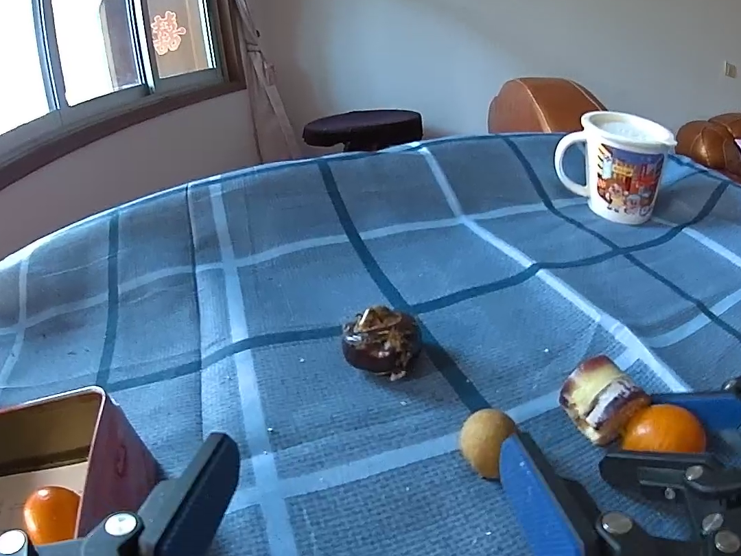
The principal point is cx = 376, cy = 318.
[request] Measured from the camera, what are the coordinates of the dark snack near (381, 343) along x forward, y left, z up? Please use millimetres.
[reply] (209, -7, -8)
